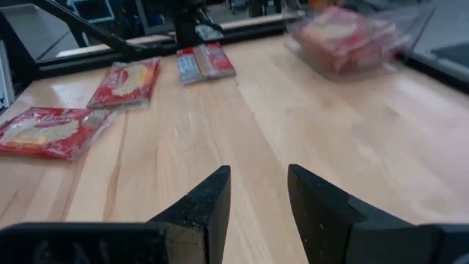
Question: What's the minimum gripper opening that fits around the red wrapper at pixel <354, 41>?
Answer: It's about 9.9cm across.

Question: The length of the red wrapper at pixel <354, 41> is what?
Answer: It measures roughly 17.6cm.

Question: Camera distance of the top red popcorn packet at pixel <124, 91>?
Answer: It's 41.1cm away.

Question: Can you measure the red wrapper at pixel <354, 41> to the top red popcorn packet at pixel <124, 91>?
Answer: I'd say 38.7cm.

